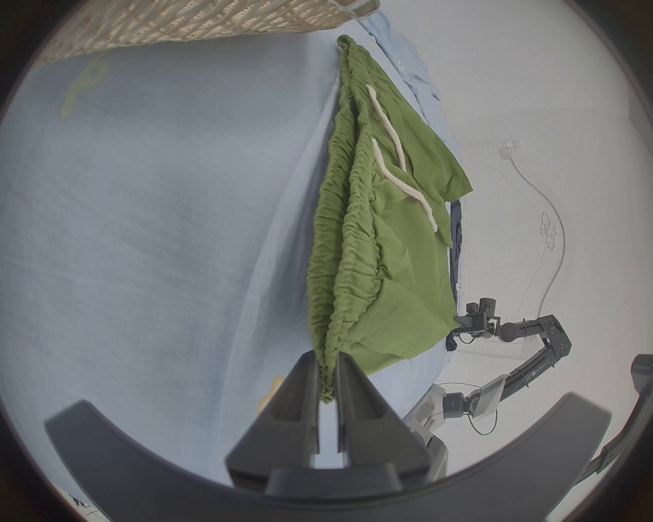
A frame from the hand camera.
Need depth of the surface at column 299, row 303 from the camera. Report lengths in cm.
approx. 9.9 cm

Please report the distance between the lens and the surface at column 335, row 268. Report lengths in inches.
approx. 3.7 in

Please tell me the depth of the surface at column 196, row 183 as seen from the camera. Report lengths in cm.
approx. 6.1 cm

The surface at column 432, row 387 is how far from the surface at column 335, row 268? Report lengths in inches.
approx. 25.0 in

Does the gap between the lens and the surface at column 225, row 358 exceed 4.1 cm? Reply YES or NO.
YES

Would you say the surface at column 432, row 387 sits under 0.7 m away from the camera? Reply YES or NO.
YES

